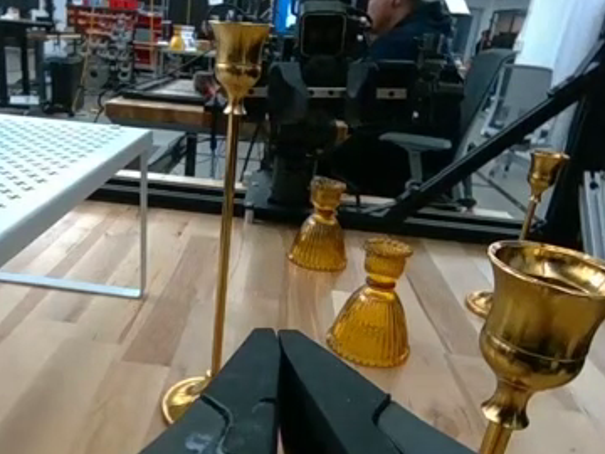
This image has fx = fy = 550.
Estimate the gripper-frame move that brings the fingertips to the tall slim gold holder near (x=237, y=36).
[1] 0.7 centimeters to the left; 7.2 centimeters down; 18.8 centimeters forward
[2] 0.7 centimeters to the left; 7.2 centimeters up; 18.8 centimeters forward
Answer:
[2] 0.7 centimeters to the left; 7.2 centimeters up; 18.8 centimeters forward
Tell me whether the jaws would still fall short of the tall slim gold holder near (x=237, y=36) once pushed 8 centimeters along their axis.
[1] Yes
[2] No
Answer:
[1] Yes
